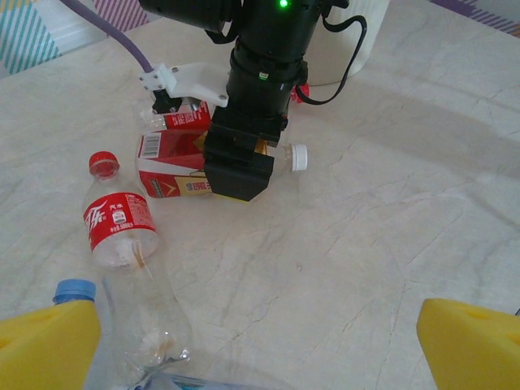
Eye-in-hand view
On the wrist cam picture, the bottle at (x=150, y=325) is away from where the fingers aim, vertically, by 16.2 cm down.
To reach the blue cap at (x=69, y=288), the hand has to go left.
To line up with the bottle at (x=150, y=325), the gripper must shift left.
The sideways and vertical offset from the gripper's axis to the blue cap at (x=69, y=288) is 15.7 cm left and 11.5 cm down.
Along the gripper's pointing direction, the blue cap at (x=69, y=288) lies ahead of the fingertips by 13.8 cm.
